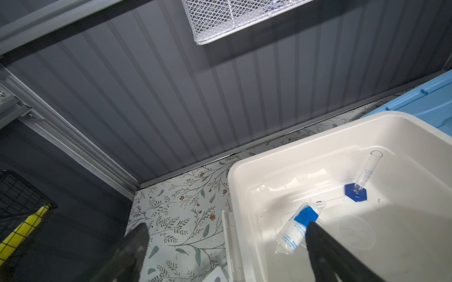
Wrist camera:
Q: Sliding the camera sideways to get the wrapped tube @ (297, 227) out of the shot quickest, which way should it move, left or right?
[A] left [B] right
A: [A]
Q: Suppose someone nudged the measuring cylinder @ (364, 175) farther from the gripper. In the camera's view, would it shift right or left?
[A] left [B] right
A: [B]
